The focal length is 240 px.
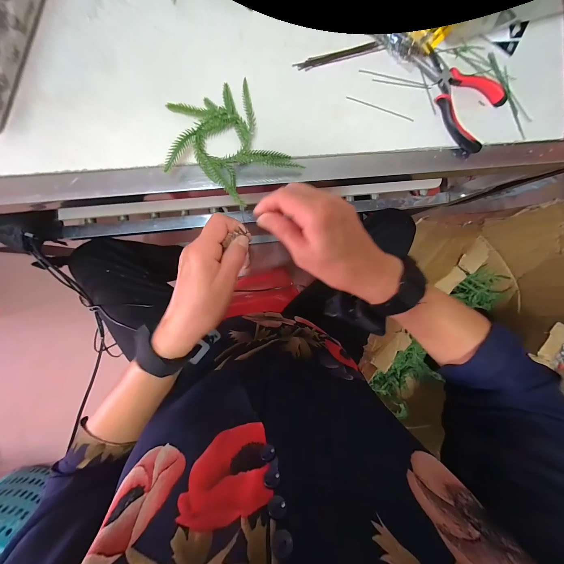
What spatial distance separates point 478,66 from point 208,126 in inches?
14.28

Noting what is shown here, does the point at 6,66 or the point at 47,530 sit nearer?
the point at 47,530

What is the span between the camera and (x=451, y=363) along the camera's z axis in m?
0.244

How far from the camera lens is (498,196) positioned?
1.041 m

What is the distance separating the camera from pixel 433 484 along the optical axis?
0.587ft

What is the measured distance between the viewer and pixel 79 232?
0.468m

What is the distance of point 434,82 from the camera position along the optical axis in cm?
30.9

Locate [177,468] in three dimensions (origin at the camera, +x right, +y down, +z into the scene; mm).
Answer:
(-81, 143, 184)

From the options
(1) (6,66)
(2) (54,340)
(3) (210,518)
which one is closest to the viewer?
(3) (210,518)

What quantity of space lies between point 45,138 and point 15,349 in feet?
4.293

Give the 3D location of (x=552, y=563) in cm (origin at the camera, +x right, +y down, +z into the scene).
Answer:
(16.9, 17.6, 15.0)

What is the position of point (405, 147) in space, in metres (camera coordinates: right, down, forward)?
(0.159, -0.174, 0.310)

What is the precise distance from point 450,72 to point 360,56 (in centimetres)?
11.6

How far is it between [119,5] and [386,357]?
766 millimetres

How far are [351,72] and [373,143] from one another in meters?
0.089

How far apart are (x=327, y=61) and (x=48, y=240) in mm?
538

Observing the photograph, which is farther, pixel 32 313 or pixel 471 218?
pixel 32 313

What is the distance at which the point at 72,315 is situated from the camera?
1.148 m

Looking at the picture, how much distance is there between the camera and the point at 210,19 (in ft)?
0.896

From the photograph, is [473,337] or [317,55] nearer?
[473,337]

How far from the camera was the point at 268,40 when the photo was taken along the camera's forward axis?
0.924ft

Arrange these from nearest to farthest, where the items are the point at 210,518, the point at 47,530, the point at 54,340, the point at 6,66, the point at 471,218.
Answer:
the point at 210,518
the point at 47,530
the point at 6,66
the point at 471,218
the point at 54,340

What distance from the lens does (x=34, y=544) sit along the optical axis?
0.603 feet
